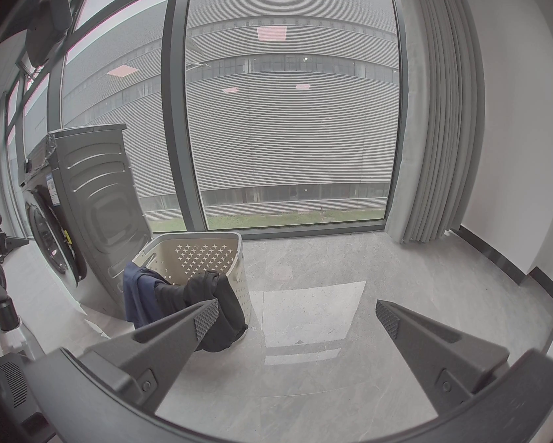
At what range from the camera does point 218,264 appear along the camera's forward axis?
2.260 ft

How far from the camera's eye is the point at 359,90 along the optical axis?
84.5 cm

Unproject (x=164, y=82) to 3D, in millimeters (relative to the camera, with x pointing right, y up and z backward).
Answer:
(-637, 749, -687)

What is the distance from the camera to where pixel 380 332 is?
535 mm

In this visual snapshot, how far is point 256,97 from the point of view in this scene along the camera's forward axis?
884 mm

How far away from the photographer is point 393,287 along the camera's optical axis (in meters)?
0.72

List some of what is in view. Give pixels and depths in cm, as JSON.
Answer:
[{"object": "basket", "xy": [195, 259], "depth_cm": 68.5}]

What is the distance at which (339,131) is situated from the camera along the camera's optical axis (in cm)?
97.8

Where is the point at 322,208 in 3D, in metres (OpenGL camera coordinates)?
(0.334, 0.096, -1.220)

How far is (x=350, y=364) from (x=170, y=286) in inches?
24.70

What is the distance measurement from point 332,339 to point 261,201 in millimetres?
916

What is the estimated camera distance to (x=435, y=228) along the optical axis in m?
0.92

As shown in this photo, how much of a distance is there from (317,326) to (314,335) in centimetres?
4.3

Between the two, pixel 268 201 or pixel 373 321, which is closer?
pixel 373 321

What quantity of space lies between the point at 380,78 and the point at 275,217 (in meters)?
1.23

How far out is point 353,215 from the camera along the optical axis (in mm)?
1250

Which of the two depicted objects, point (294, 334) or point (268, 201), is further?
point (268, 201)

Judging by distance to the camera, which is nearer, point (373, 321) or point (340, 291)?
point (373, 321)
